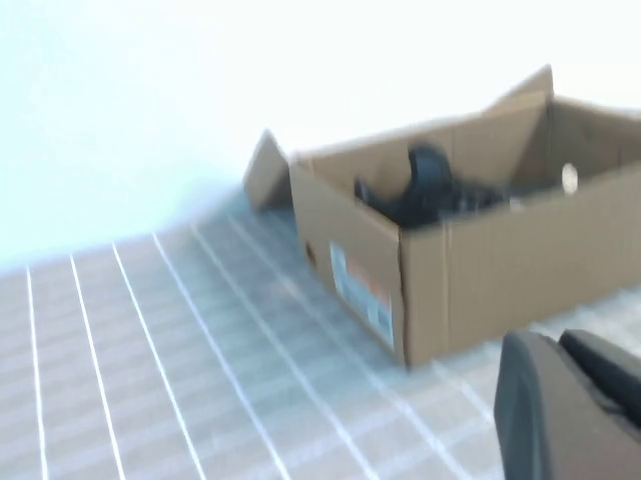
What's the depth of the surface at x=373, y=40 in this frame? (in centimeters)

76 cm

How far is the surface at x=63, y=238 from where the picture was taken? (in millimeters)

708 mm

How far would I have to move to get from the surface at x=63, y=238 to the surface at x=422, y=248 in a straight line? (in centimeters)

47 cm

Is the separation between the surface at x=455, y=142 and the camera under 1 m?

yes

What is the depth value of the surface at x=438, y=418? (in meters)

0.43 m

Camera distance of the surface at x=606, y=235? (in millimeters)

482 mm

